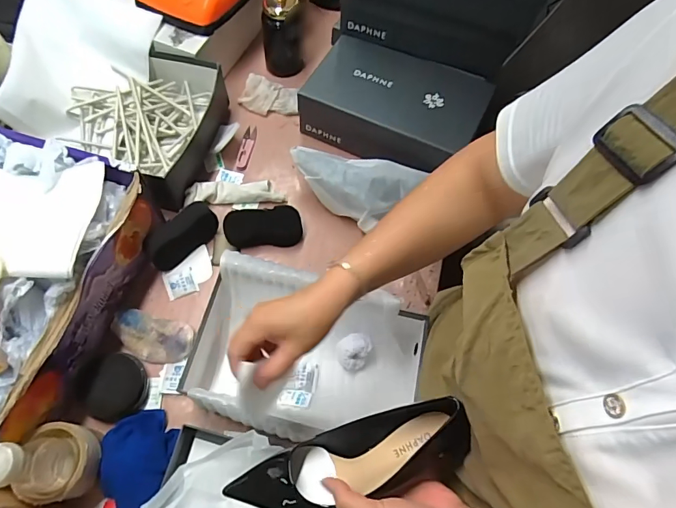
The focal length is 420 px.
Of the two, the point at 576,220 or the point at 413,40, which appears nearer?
the point at 576,220

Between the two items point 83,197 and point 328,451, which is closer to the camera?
point 328,451

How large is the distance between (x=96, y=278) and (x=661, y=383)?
572 millimetres

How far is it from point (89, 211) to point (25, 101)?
0.997ft

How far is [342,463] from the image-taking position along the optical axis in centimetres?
42.9

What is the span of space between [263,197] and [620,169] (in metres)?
0.565

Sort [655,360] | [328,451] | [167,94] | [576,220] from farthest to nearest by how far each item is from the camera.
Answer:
[167,94] → [328,451] → [576,220] → [655,360]

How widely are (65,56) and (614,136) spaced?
841 millimetres

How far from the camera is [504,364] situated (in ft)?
0.925

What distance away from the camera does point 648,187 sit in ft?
0.757

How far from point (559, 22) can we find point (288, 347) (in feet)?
2.772

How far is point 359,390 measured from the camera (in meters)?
0.616

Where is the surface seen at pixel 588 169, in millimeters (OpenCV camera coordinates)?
(138, -46, 252)

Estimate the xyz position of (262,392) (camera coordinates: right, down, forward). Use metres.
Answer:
(-0.079, 0.140, 0.420)

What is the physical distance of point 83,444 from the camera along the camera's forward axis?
483mm

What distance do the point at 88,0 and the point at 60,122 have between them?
227mm

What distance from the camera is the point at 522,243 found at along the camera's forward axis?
283 mm

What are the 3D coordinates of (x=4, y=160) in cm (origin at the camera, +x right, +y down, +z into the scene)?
(-47.5, -13.2, 56.1)

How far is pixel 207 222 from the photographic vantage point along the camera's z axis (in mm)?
670

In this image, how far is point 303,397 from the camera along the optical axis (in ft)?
1.900

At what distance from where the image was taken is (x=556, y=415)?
0.860ft

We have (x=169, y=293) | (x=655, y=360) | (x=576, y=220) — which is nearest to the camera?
(x=655, y=360)

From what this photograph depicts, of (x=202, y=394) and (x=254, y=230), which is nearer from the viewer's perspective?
(x=202, y=394)
